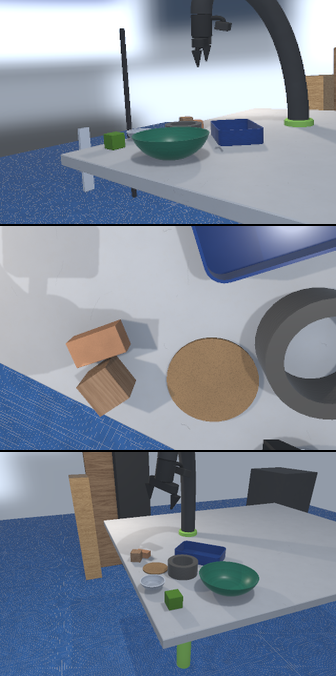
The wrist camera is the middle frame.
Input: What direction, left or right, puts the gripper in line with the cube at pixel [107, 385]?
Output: Left, that's it.
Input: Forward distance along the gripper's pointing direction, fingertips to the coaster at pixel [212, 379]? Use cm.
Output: 20.5 centimetres in the pointing direction.
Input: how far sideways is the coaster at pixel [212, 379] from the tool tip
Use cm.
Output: It's 8.7 centimetres right.
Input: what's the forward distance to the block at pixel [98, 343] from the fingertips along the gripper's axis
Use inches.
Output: That'd be 7.9 inches.
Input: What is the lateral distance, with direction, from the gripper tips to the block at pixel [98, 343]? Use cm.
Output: That's 2.8 centimetres left.
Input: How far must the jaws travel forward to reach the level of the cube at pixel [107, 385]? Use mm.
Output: 188 millimetres from the fingertips.
